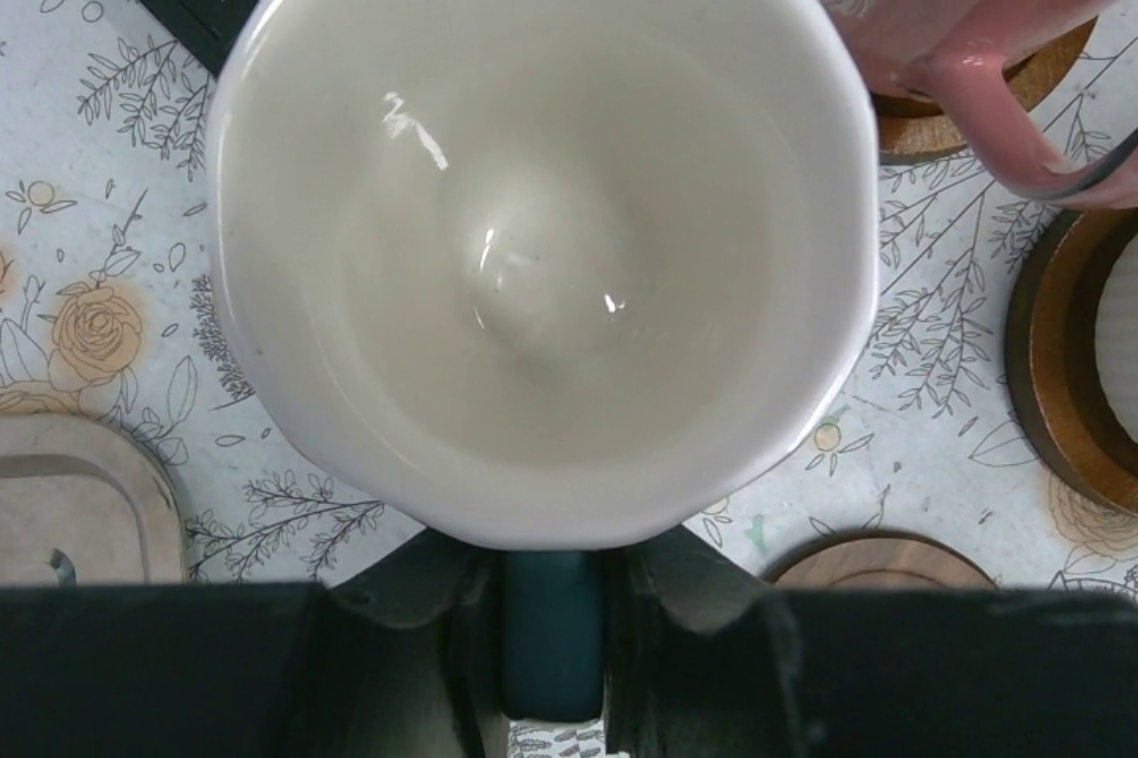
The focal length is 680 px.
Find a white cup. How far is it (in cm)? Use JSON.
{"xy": [541, 188], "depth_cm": 10.2}
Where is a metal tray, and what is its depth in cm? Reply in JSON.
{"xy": [38, 501], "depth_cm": 20.3}
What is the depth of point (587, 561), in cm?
9.5
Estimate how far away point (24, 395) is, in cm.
20.3
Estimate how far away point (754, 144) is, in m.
0.087
